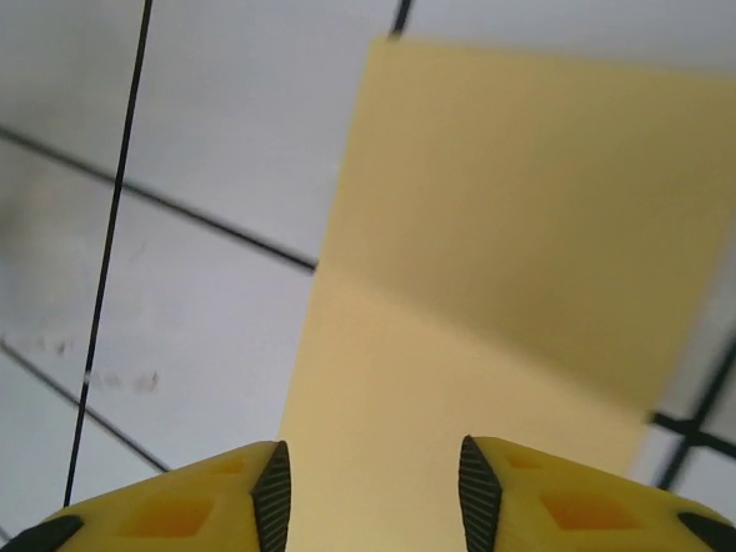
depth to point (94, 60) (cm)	18.9
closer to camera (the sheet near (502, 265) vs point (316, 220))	sheet near (502, 265)
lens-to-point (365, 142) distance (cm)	14.0
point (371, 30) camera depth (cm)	13.6
